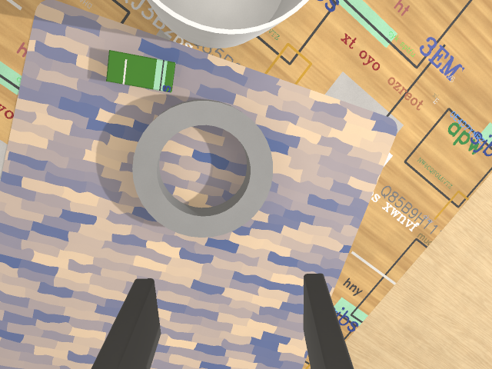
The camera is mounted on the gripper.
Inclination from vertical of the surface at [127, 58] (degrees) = 89
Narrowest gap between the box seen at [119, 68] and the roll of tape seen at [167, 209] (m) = 0.010
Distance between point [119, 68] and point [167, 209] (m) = 0.116
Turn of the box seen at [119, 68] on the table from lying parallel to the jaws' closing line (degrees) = 12
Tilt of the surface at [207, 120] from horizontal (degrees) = 0
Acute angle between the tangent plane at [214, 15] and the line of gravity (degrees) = 90
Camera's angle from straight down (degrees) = 16
